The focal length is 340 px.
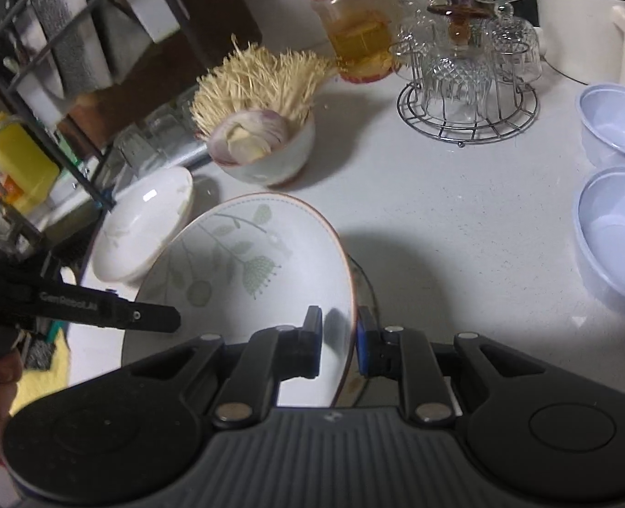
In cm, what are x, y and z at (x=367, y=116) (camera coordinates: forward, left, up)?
(39.4, -6.7, 17.0)

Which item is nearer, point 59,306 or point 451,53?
point 59,306

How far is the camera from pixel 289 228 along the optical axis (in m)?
0.197

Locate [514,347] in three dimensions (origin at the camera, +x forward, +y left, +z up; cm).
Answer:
(19.4, -13.4, -6.5)

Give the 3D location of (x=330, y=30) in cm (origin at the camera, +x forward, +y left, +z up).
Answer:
(40.3, -2.1, 31.2)

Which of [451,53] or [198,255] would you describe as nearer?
[198,255]

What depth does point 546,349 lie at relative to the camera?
18.3cm

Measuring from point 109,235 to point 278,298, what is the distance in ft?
1.206

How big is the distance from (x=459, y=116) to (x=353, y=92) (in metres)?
0.186

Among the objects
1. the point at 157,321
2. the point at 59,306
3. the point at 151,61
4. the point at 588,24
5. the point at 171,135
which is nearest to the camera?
the point at 59,306

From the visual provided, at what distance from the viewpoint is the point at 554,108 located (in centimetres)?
28.8

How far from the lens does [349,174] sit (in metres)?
0.346

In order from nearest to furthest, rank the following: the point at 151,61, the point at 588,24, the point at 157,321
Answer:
the point at 157,321, the point at 588,24, the point at 151,61

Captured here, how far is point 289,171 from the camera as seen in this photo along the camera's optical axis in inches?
13.35

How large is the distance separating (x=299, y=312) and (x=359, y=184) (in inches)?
7.24

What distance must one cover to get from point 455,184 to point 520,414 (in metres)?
0.272

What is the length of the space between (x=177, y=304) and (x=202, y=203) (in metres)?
0.233

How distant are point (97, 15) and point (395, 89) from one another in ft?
1.367

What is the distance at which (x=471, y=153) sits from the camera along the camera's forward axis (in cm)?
30.0

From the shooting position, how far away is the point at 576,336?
176 mm

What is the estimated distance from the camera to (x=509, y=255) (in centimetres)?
23.0

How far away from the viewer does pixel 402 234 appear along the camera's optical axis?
0.282 metres

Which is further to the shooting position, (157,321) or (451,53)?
(451,53)
